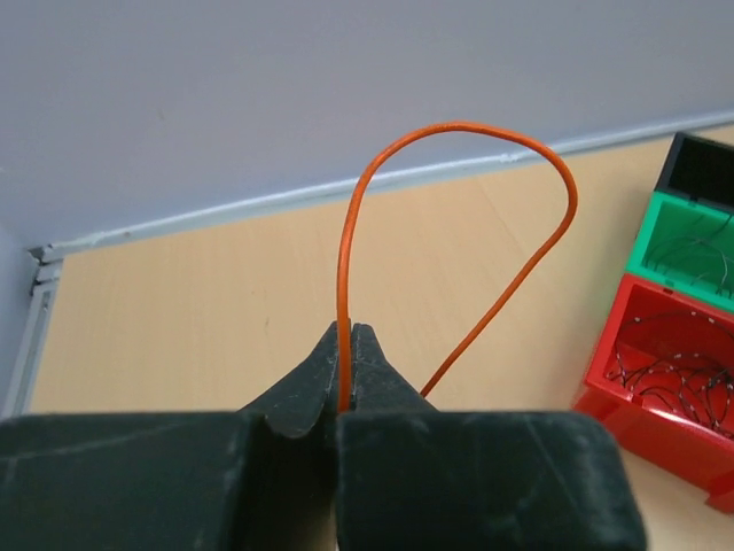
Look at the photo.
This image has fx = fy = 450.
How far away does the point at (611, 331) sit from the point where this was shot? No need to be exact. The depth is 34 cm.
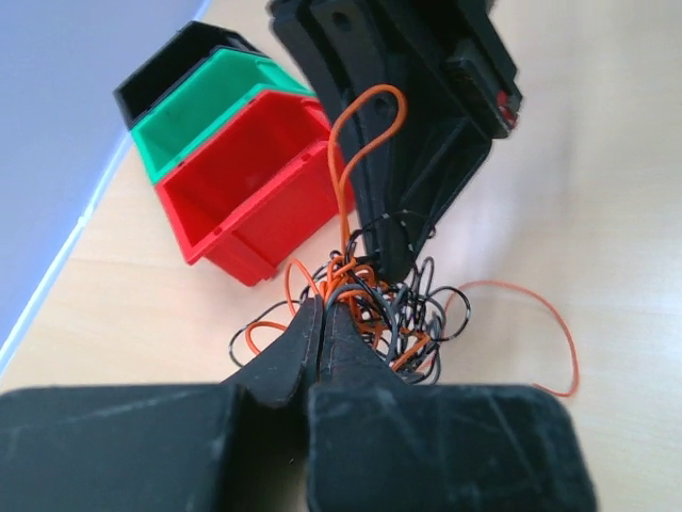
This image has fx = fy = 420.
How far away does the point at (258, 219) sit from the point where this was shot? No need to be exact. The depth is 33 cm.
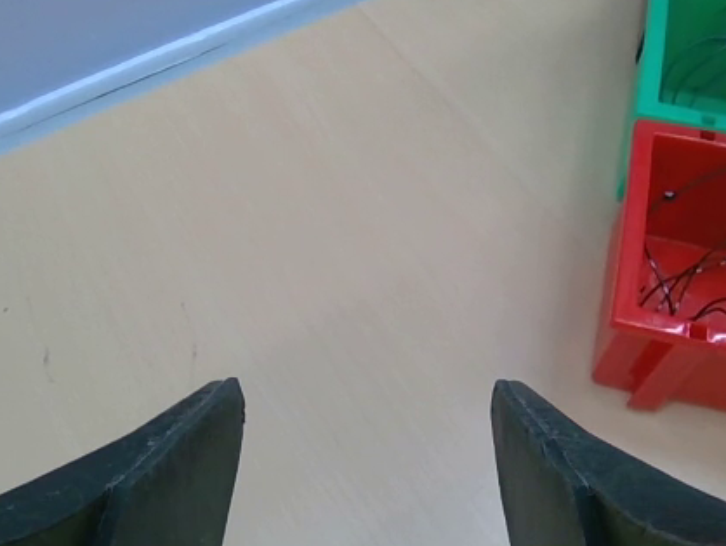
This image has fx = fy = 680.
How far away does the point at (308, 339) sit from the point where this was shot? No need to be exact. The depth is 37 cm.
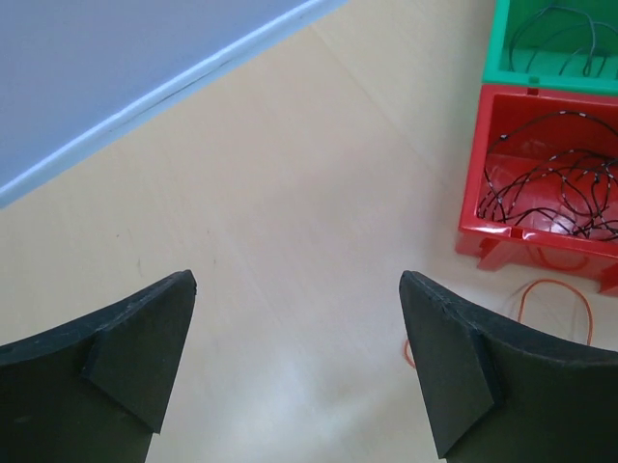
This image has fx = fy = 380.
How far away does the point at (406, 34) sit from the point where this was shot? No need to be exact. The depth is 40 cm.
